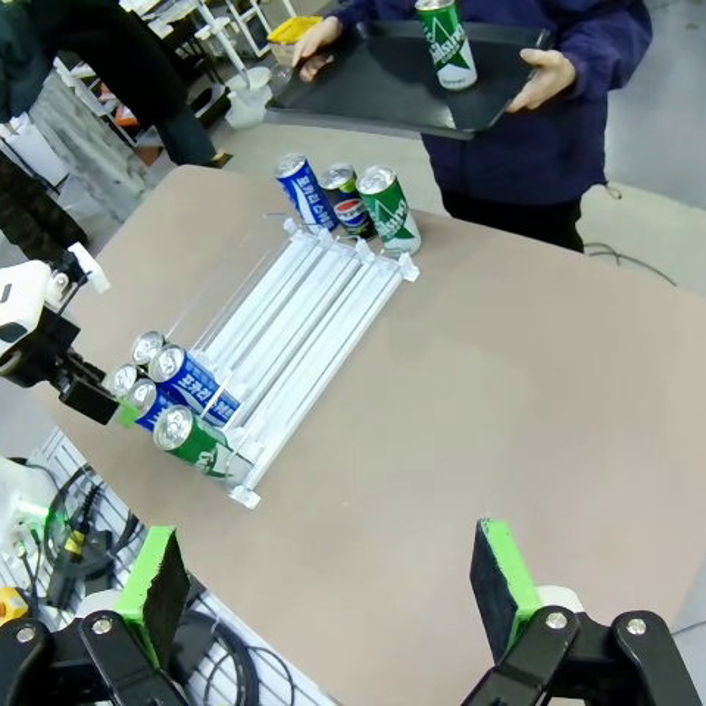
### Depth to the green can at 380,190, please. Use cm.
Its depth is about 63 cm.

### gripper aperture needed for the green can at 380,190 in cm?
Looks like 5 cm.

